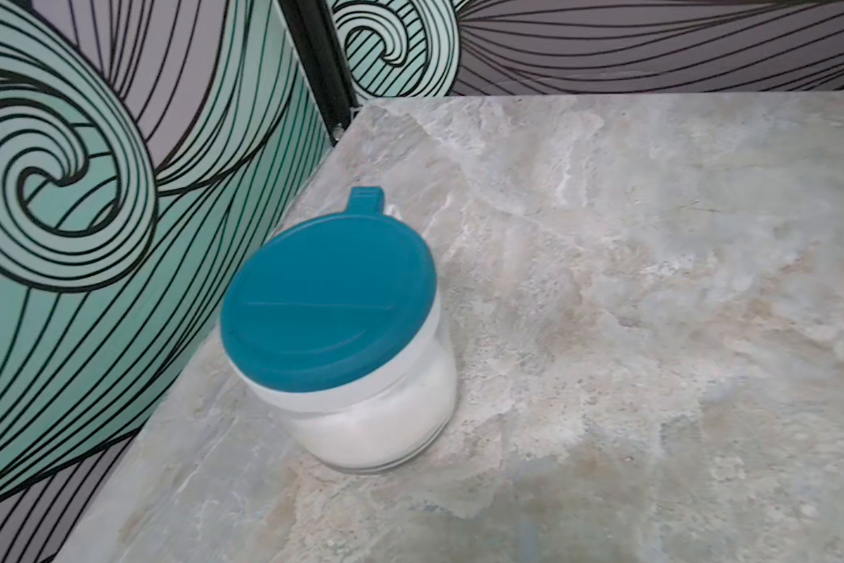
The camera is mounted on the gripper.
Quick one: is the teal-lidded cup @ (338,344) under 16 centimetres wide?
yes
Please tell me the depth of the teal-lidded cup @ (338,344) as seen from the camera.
16.7 centimetres
